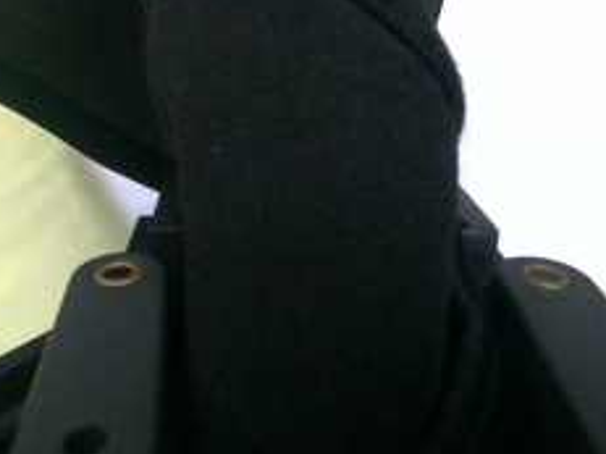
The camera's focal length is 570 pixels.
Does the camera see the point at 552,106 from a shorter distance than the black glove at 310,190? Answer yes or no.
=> no
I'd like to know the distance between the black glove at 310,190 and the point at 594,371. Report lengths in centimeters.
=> Roughly 3.6 centimeters in a straight line.
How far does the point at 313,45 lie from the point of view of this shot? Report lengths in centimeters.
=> 6.4 centimeters or so.
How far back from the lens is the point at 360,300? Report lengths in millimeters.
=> I'd estimate 64 millimeters.
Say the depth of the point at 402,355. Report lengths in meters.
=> I'd estimate 0.066 meters.
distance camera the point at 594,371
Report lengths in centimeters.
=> 6.4 centimeters or so.
